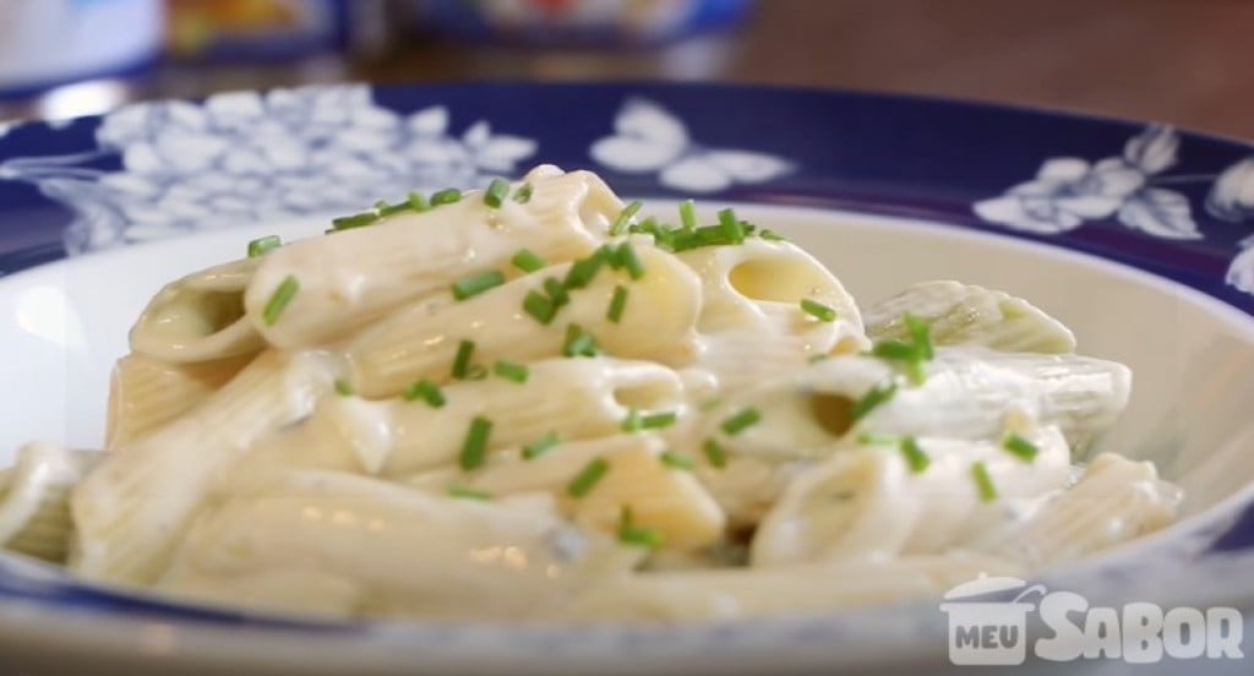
What size is the penne noodle at (420, 259) along its longest edge (centimeters)? Round it. Leave out the unit.
5
Quick one: is the penne noodle at (420, 259) under 2.5 cm wide?
Yes.
What distance is the penne noodle at (420, 259) from the camera at (centimeters)? Round it. Leave out the unit.
33
